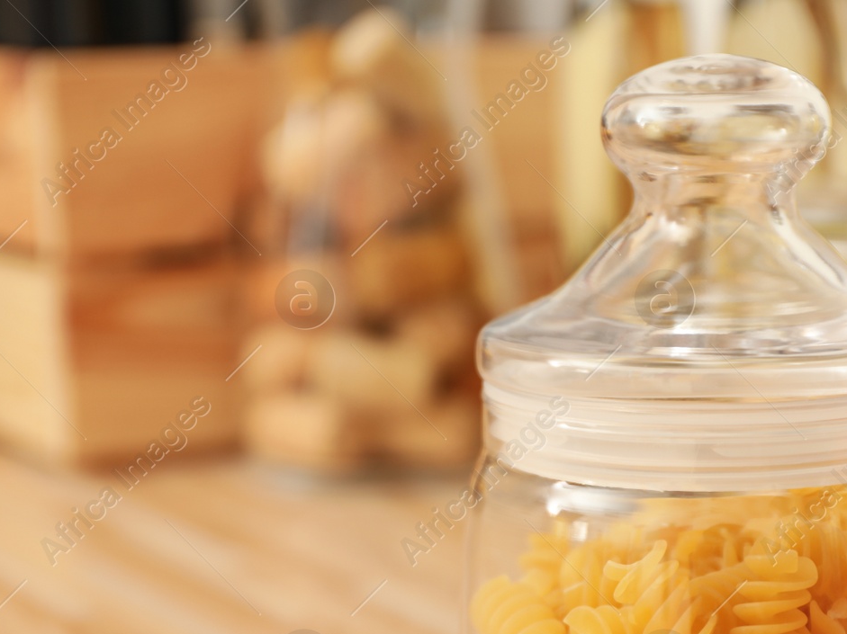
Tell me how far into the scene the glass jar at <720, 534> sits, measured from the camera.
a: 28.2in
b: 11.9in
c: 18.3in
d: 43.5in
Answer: c
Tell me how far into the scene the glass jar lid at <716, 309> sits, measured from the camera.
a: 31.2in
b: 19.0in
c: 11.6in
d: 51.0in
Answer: b
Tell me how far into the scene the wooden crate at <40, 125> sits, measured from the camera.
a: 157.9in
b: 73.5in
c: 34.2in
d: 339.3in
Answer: c
